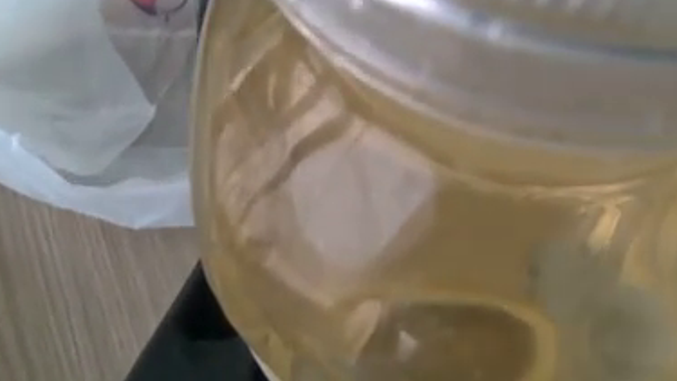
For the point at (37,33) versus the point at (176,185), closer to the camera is the point at (176,185).
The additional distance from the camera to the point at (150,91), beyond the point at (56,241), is 0.067 meters.
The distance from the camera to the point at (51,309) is 0.324 meters.
